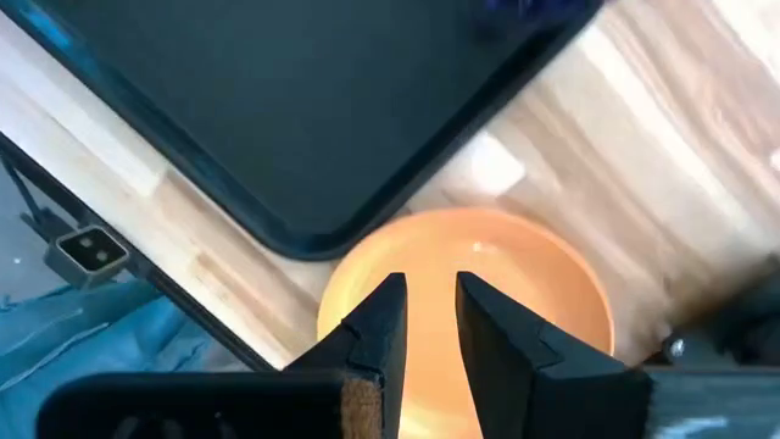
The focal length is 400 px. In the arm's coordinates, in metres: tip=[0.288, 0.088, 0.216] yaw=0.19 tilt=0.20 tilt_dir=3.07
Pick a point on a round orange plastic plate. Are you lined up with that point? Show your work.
Round orange plastic plate: at (440, 243)
Going straight down, the gripper lands at: (465, 160)
Gap right in the picture ≈ -0.017 m
Gap up in the picture ≈ -0.070 m
Picture right, in the arm's axes = (cos(yaw), sin(yaw)) = (cos(0.19), sin(0.19)) = (0.982, 0.189)
Picture up, in the arm's axes = (-sin(yaw), cos(yaw)) = (-0.189, 0.982)
Move = gap right * picture right + gap up * picture up = -0.017 * (0.982, 0.189) + (-0.070) * (-0.189, 0.982) = (-0.003, -0.072) m
Goal = tip + move = (0.288, 0.088) + (-0.003, -0.072) = (0.285, 0.016) m
Distance to move = sqrt((-0.003)^2 + (-0.072)^2) = 0.072 m
Lined up (within 0.02 m)? 0.072 >= 0.02, so no
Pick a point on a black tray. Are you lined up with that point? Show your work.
Black tray: at (307, 101)
Going straight down, the gripper lands at: (465, 160)
Gap right in the picture ≈ -0.128 m
Gap up in the picture ≈ 0.046 m
Picture right, in the arm's axes = (cos(yaw), sin(yaw)) = (cos(0.19), sin(0.19)) = (0.982, 0.189)
Picture up, in the arm's axes = (-sin(yaw), cos(yaw)) = (-0.189, 0.982)
Move = gap right * picture right + gap up * picture up = -0.128 * (0.982, 0.189) + 0.046 * (-0.189, 0.982) = (-0.134, 0.021) m
Goal = tip + move = (0.288, 0.088) + (-0.134, 0.021) = (0.154, 0.109) m
Distance to move = sqrt((-0.134)^2 + 0.021^2) = 0.136 m
Lined up (within 0.02 m)? 0.136 >= 0.02, so no
